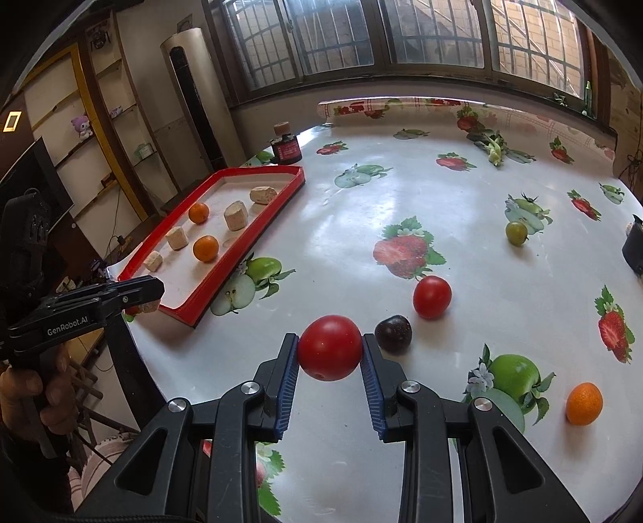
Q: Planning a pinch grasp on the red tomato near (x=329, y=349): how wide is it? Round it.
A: 1 inch
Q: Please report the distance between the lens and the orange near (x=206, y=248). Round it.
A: 11 inches
